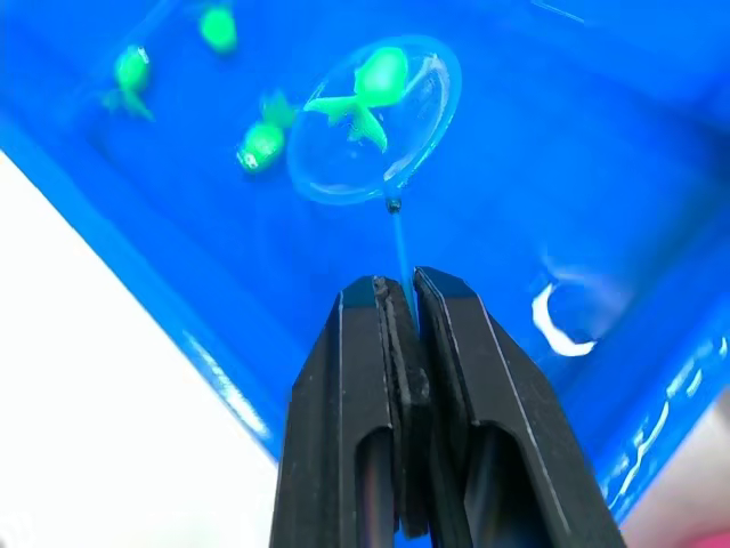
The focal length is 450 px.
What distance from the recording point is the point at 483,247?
178 millimetres

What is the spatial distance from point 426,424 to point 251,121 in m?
0.187

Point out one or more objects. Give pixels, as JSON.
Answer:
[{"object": "net", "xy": [373, 120]}]

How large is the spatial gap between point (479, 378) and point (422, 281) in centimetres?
2.6

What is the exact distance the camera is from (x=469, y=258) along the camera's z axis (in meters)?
0.177

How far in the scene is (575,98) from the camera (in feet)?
0.615

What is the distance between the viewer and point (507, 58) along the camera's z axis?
0.194 metres

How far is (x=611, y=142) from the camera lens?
180 millimetres

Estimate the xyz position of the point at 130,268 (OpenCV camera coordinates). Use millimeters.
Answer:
(-74, 0, 140)

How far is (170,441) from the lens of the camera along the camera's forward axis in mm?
201

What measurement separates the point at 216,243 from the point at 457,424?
162 mm

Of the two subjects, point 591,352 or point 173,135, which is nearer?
point 591,352

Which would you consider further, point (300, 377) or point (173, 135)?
point (173, 135)

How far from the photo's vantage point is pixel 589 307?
164 mm

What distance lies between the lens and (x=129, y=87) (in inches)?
9.18

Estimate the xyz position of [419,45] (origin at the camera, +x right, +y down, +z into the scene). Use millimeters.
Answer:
(23, -97, 193)

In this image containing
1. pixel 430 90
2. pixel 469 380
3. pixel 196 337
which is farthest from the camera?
pixel 430 90

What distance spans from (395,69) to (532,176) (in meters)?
0.070
